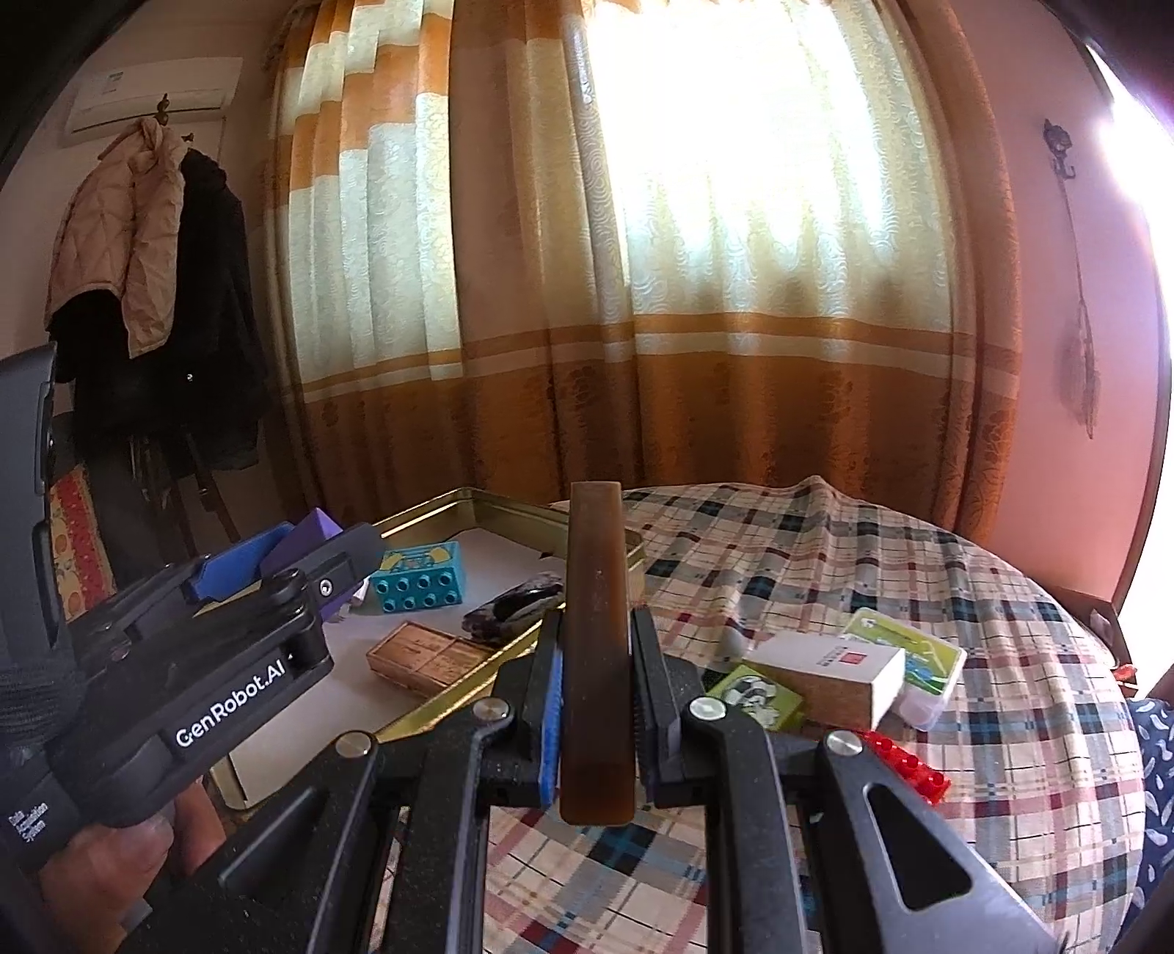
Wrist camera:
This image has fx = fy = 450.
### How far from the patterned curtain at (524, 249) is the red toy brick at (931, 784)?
About 85.0 centimetres.

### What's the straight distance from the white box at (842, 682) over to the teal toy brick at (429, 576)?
About 25.8 centimetres.

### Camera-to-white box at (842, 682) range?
About 16.1 centimetres.

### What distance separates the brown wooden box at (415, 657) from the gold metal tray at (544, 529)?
About 16.0 centimetres.

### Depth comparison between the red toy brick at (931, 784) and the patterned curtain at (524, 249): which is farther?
The patterned curtain.

